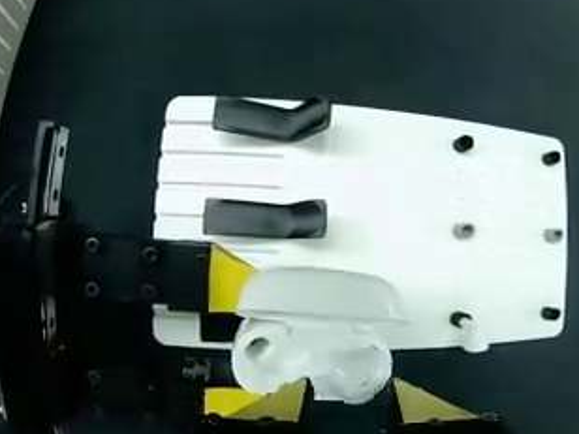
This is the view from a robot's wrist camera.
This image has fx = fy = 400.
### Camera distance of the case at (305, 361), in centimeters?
That's 11.5 centimeters.

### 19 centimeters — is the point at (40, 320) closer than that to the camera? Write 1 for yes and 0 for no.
1

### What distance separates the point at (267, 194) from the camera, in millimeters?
247 millimeters, roughly.

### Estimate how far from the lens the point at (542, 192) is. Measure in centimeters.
Roughly 25.5 centimeters from the viewpoint.

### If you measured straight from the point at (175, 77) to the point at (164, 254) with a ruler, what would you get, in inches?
approx 7.2 inches

